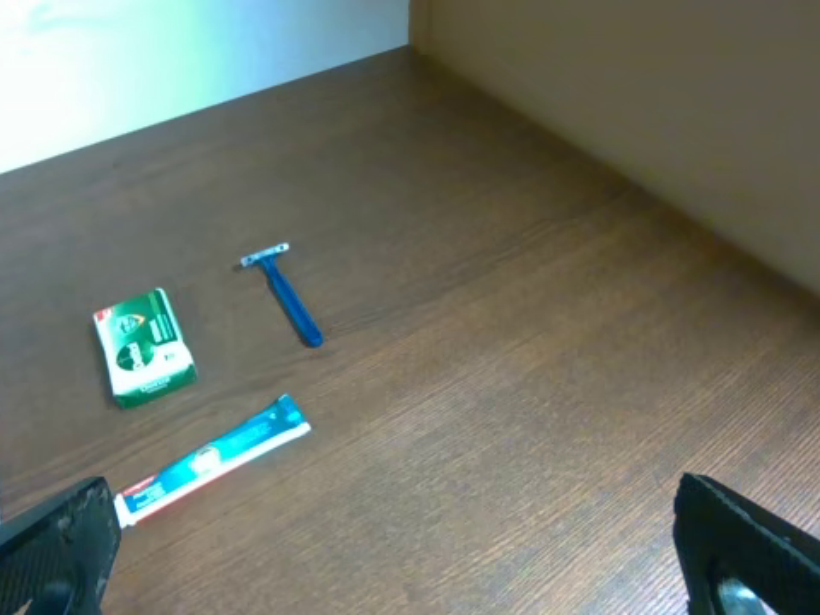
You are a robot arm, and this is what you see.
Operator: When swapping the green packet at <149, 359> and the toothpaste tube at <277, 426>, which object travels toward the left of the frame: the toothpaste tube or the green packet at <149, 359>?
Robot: the toothpaste tube
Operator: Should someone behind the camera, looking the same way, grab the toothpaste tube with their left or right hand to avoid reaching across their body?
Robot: left
